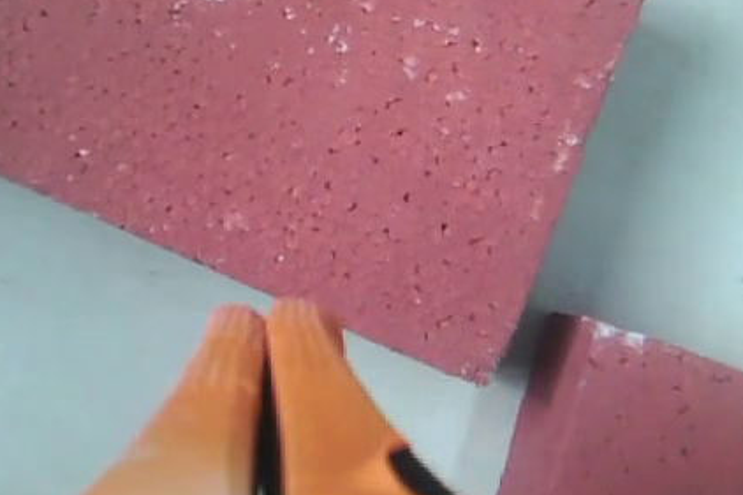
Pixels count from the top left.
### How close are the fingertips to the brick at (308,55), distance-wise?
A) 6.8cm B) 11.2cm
B

